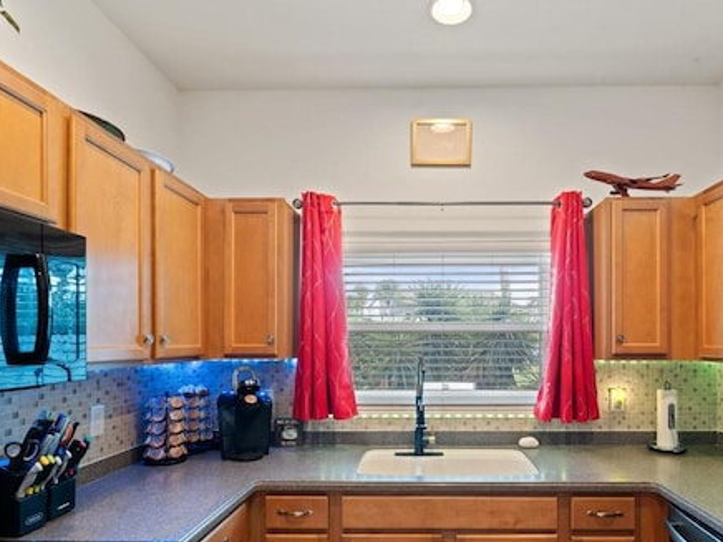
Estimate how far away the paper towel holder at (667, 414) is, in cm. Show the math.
Edges: (668, 383), (660, 452)
Physical size ≈ 32.9 cm
Size in pixels = √((668 - 660)² + (452 - 383)²) = 69 px
Focal length ≈ 480 px
Depth = focal length · physical size / size in pixels = 480 · 32.9 / 69 = 228.9 cm
